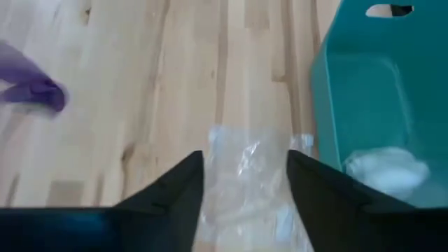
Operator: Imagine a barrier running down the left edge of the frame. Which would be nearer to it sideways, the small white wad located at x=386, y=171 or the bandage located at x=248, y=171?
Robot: the bandage
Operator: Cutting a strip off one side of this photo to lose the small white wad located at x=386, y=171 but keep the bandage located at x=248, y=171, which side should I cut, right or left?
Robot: right
